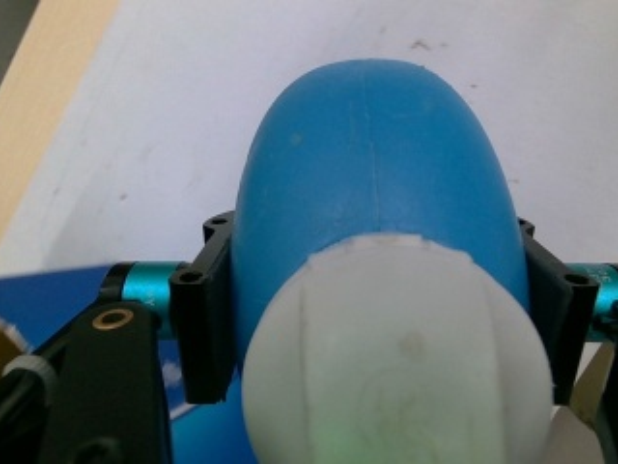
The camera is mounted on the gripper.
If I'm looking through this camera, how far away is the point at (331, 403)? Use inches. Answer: It's roughly 2.1 in from the lens.
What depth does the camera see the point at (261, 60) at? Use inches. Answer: It's roughly 14.3 in from the lens.
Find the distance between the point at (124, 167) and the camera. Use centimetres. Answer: It's roughly 38.9 cm from the lens.
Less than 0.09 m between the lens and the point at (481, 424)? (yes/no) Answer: yes
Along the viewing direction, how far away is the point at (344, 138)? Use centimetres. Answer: It's roughly 8.6 cm from the lens.
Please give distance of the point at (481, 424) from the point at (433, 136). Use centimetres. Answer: About 5.6 cm apart.
